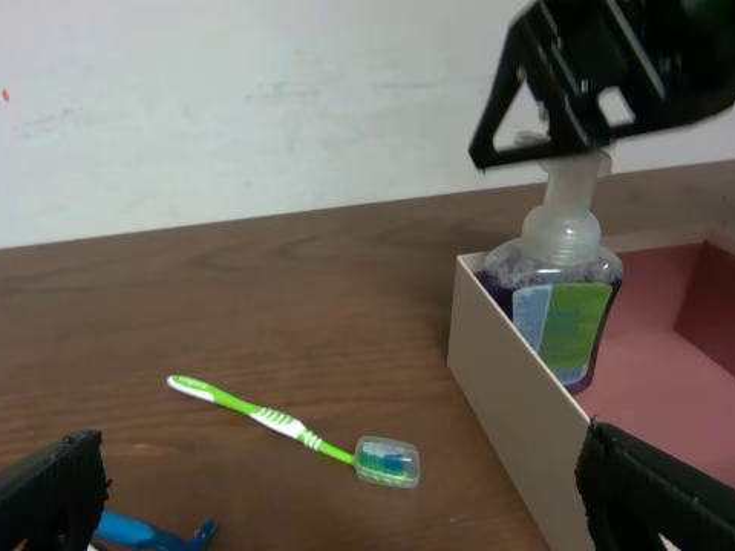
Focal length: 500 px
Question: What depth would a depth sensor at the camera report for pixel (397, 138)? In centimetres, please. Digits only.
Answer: 61.2

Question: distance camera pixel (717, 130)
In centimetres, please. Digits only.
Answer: 73.6

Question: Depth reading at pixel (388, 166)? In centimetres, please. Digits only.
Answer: 62.7

